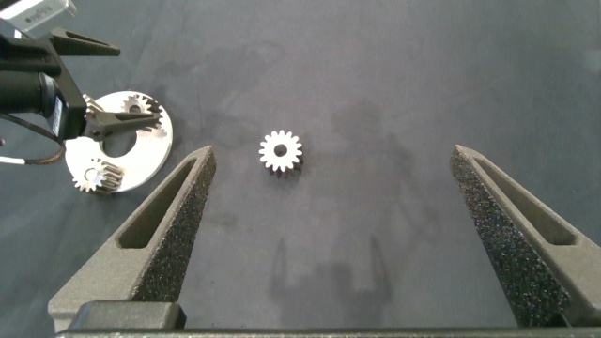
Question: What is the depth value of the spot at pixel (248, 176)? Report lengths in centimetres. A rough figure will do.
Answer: 38 cm.

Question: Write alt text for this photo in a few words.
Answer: Robot gripper above a small gear on a dark surface

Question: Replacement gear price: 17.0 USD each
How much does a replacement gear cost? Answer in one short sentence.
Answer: A replacement gear costs 17.0 USD.

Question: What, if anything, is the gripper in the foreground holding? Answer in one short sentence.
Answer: The foreground gripper isn't holding anything.

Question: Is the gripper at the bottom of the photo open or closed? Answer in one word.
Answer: Open

